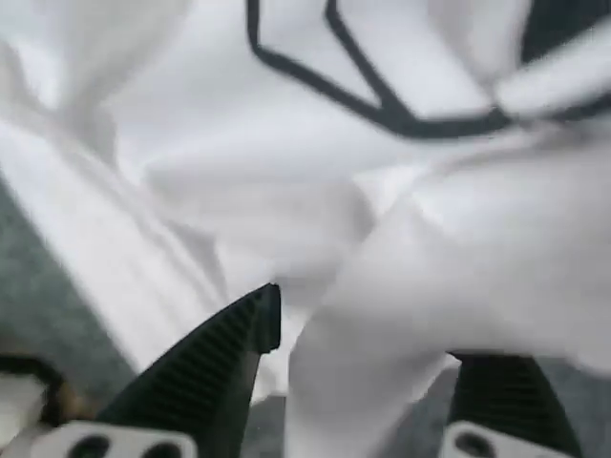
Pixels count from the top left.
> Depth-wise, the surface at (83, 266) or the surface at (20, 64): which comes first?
the surface at (20, 64)
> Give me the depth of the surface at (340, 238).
roughly 0.130 m
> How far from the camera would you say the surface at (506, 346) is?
roughly 0.107 m
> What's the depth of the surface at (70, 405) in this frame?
roughly 0.216 m
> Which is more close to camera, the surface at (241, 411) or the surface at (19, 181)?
the surface at (241, 411)
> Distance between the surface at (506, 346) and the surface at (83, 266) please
roughly 0.145 m
